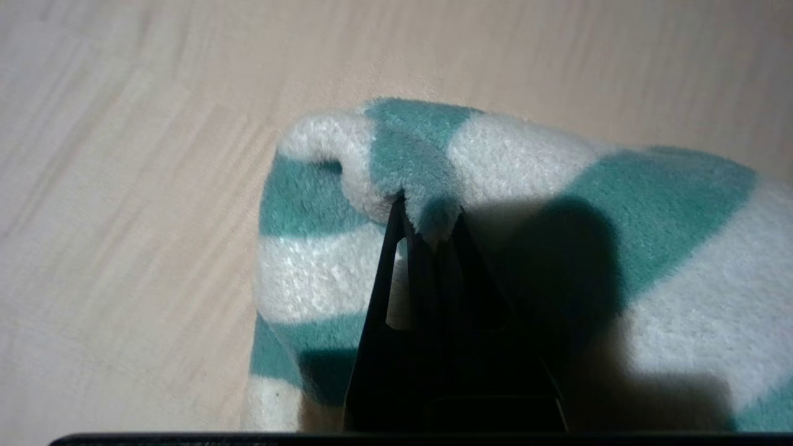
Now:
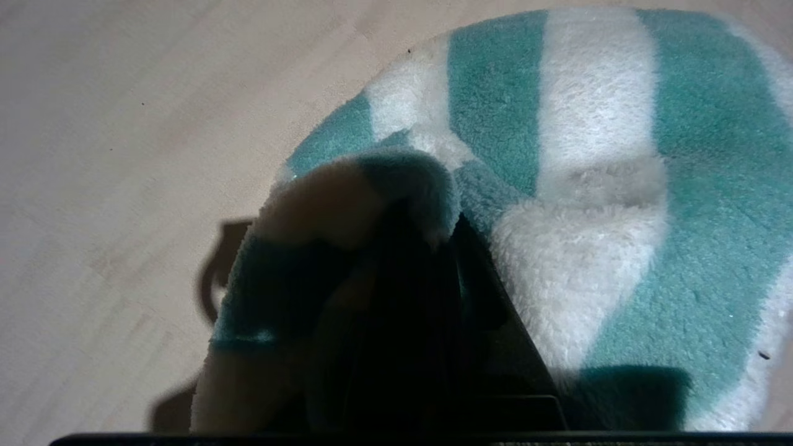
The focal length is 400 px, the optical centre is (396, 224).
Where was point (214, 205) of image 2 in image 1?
out of view
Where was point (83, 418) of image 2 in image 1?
out of view
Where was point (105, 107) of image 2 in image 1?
out of view
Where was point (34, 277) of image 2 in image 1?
out of view
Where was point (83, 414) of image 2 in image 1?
out of view
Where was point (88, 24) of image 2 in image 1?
out of view
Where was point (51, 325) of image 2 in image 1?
out of view
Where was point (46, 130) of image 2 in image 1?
out of view
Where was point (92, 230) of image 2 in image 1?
out of view
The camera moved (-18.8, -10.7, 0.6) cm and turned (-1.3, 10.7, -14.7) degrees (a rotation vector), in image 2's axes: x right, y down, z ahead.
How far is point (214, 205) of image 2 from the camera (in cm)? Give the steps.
In image 1: out of view, so can't triangulate
Estimated depth ≈ 15.5 cm
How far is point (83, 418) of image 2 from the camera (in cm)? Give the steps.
In image 1: out of view, so can't triangulate
Estimated depth ≈ 14.6 cm
